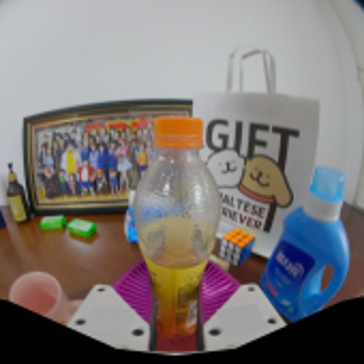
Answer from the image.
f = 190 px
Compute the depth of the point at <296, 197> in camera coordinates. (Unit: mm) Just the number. 306
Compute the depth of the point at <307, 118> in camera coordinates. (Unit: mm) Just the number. 263
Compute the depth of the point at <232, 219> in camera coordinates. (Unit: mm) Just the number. 424
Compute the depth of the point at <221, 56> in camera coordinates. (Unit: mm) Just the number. 583
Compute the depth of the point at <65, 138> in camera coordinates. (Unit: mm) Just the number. 512
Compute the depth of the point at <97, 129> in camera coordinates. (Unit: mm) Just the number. 533
